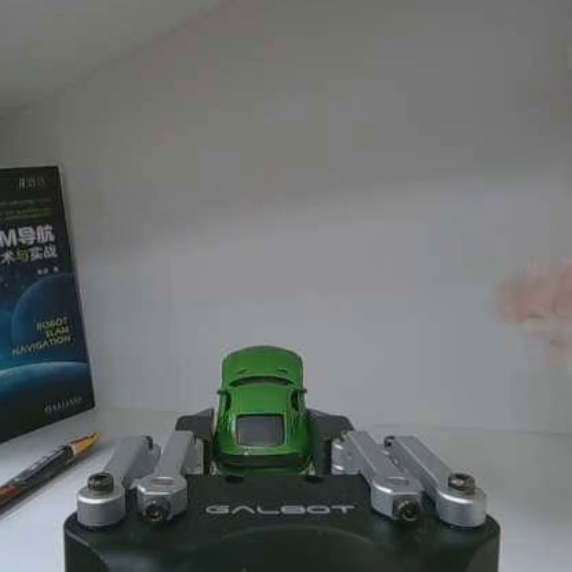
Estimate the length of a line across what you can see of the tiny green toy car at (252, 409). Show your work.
Real size ~ 3.0 cm
Edges: (219, 409), (305, 409)
Apparent size = 305 - 219 = 86 px
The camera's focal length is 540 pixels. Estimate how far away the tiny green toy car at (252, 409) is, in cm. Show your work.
Distance from the camera = focal length * real size / apparent size = 540 * 3.0 / 86 = 18.8 cm
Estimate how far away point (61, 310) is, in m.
0.551
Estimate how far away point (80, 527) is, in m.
0.116
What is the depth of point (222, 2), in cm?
38.5
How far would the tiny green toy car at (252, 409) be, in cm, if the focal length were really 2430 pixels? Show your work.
Distance from the camera = focal length * real size / apparent size = 2430 * 3.0 / 86 = 84.8 cm
